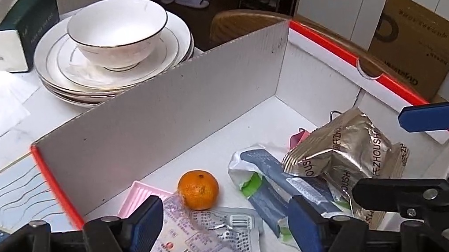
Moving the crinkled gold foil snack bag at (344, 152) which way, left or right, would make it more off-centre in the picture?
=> Right.
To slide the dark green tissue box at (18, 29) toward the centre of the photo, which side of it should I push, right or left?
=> Left.
